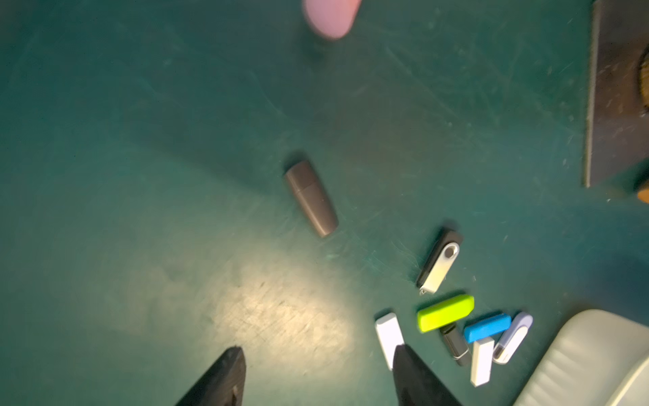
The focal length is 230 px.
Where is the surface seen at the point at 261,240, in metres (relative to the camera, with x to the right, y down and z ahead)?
(-0.044, 0.021, 0.165)

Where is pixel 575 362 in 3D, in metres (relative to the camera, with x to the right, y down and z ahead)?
(0.269, 0.150, 0.239)

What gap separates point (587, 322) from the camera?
24.5cm

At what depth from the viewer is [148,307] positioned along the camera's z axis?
16.0cm

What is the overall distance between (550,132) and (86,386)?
1.356 feet

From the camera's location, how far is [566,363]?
9.68 inches

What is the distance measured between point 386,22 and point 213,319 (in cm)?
22.9

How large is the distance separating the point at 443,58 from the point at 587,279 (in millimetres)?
298

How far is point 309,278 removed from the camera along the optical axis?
181 mm

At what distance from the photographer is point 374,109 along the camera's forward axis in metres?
0.16

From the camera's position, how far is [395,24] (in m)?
0.15

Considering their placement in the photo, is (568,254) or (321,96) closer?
(321,96)

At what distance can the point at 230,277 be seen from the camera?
167mm

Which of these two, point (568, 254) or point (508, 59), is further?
point (568, 254)

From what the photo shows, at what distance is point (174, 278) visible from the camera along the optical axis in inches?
6.25

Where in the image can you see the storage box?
(596, 351)

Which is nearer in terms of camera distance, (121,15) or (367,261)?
(121,15)

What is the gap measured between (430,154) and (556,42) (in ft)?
0.41
